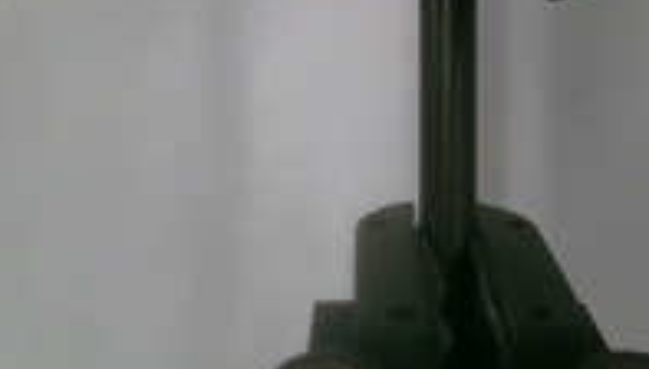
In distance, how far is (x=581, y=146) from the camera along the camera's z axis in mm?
158

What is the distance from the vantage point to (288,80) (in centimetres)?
16.5

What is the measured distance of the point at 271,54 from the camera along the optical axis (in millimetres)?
167

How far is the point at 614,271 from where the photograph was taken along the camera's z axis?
0.149 meters

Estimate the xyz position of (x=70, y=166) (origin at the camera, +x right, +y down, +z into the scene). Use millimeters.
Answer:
(-55, -4, 159)

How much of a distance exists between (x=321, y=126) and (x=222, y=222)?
3.0cm

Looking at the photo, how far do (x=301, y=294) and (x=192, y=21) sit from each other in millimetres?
69

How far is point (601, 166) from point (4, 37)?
0.138m

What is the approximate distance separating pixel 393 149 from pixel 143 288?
0.200ft

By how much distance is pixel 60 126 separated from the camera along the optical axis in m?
0.162

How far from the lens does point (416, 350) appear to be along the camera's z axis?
0.071 meters

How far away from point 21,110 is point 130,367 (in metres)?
0.063

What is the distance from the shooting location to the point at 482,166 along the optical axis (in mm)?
157

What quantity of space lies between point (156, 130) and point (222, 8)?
0.110ft

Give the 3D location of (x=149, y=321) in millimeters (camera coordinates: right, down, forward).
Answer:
(-35, 28, 148)

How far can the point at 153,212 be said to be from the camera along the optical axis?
15.5cm

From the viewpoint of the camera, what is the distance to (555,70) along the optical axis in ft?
0.539

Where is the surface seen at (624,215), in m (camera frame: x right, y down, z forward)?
(0.066, 0.007, 0.153)
